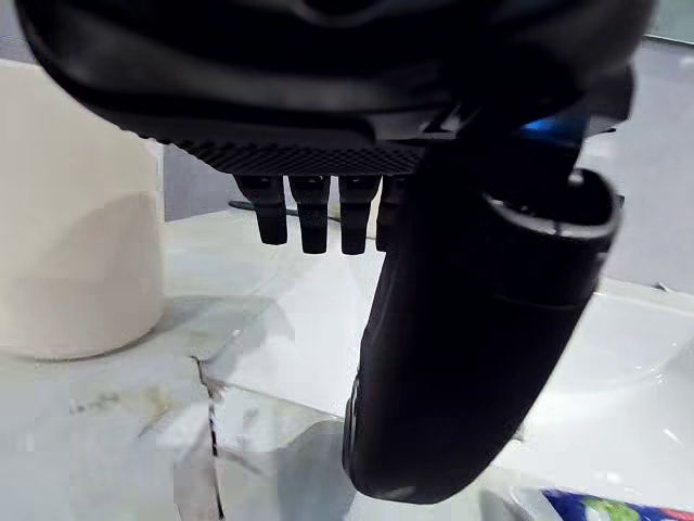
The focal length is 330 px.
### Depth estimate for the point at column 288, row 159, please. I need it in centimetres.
7 centimetres

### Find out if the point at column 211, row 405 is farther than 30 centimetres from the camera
no

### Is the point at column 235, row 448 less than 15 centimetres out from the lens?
yes

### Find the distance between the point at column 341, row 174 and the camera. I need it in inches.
3 inches

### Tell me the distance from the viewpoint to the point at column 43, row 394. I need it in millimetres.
126 millimetres

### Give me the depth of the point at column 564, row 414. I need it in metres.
0.37 metres

